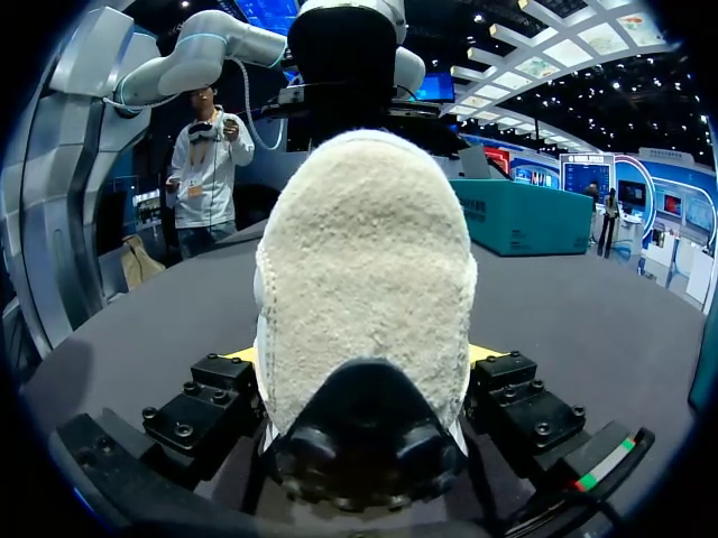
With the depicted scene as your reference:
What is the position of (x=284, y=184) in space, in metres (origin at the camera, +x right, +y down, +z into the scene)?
(-0.888, -0.823, 2.467)

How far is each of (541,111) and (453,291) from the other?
7918 mm

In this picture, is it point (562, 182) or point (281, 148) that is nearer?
point (281, 148)

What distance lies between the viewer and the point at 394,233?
63 mm

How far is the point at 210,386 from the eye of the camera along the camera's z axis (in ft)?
0.203

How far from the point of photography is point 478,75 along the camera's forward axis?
411.1cm

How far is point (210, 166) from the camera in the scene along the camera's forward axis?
1171mm

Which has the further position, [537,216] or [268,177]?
[268,177]

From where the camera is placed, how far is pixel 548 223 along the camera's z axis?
1.214ft

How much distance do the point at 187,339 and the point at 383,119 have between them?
244 mm

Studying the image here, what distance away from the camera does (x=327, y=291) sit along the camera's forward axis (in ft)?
0.200

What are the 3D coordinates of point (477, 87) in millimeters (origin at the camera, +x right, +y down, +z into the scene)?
(3058, -4596, 4665)

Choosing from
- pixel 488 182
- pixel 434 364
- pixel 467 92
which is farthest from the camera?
pixel 467 92

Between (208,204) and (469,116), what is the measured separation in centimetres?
704.7

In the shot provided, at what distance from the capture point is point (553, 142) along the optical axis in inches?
209.98

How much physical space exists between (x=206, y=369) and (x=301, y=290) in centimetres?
5.1

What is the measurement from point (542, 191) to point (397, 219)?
1.487 ft

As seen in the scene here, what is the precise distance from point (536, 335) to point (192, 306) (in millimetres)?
348

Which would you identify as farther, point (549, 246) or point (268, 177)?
point (268, 177)

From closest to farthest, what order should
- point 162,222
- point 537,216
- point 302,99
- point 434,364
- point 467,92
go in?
point 434,364, point 302,99, point 537,216, point 162,222, point 467,92

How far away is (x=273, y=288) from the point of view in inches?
2.43

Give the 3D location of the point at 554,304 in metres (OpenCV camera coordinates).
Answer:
(0.221, 0.054, 0.206)

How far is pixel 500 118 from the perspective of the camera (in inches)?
215.89
